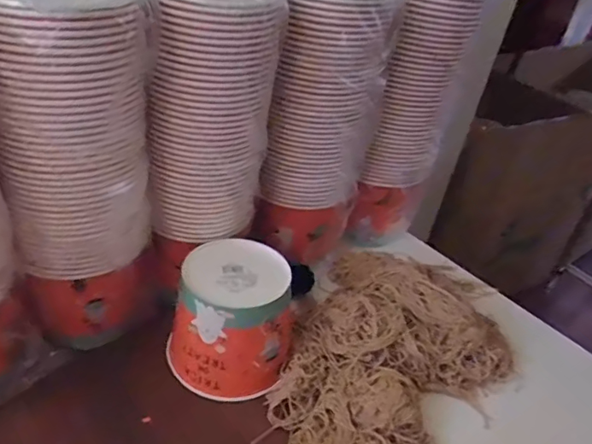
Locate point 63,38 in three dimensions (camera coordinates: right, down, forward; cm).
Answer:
(-19.4, -15.3, 41.1)

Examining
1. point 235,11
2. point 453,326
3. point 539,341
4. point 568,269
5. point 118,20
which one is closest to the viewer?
point 118,20

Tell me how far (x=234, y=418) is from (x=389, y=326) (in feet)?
0.726

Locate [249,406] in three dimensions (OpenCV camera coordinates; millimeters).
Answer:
(-56, 219, 613)

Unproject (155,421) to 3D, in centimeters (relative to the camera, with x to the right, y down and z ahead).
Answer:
(-16.2, 22.9, 58.3)

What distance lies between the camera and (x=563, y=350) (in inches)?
33.79

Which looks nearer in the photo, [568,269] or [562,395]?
[562,395]

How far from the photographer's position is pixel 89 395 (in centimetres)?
59.4

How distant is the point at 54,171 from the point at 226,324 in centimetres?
24.4

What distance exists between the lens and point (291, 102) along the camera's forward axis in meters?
0.665

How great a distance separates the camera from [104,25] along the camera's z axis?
0.423 metres

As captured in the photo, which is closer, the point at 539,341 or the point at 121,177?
the point at 121,177

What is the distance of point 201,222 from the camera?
2.125ft

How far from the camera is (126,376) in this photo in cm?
62.3

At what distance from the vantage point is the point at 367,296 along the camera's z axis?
688 mm

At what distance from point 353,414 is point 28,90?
47.7cm

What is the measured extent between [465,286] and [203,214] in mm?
472

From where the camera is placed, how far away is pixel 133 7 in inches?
17.22

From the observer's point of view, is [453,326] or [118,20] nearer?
[118,20]

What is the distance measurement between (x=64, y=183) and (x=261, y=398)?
1.109 ft

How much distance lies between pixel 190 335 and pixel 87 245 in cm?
16.2

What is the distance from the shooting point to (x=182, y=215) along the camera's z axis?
63.5cm

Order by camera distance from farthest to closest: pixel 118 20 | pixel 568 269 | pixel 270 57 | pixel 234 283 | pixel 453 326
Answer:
pixel 568 269, pixel 453 326, pixel 234 283, pixel 270 57, pixel 118 20
